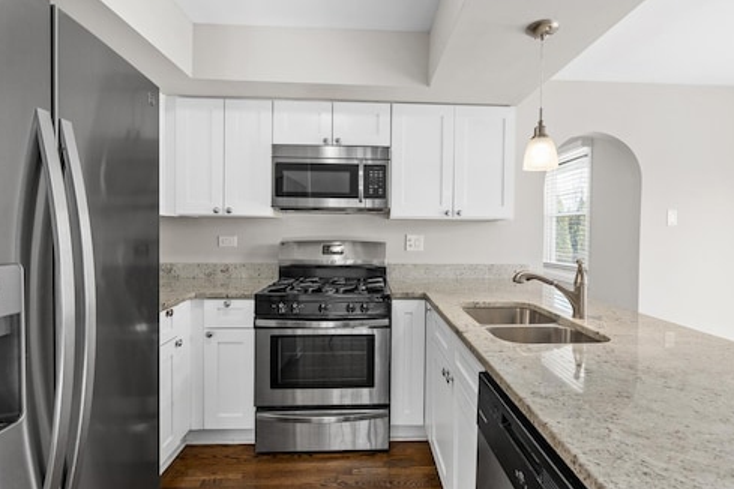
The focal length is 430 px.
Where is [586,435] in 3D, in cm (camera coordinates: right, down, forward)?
(40, 35, 76)

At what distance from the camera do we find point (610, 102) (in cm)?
320

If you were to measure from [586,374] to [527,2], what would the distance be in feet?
4.31

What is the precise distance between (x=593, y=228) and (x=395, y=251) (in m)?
2.25

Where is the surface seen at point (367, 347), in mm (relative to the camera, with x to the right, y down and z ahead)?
(7, 597, 2514)

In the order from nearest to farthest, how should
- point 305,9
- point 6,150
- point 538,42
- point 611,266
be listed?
point 6,150 < point 538,42 < point 305,9 < point 611,266

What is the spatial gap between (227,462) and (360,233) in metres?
1.65

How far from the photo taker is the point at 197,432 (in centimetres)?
267

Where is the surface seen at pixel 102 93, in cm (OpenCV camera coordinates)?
(-67, -38, 112)

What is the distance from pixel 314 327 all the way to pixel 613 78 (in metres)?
2.86

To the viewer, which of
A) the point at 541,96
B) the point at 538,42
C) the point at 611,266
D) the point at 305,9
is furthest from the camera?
the point at 611,266

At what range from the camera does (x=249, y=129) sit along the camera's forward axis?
2.83 m

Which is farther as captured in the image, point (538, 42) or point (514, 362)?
point (538, 42)

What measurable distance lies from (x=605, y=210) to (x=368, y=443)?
3.02 metres

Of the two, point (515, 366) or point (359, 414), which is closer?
point (515, 366)

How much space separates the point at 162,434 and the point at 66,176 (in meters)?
1.73

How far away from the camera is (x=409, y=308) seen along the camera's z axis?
8.47ft

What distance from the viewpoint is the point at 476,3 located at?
1562 millimetres

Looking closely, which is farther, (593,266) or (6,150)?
(593,266)

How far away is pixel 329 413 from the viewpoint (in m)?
2.51

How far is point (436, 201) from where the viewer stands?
2878mm

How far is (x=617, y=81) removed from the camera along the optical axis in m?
3.19

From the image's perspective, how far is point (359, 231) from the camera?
317cm
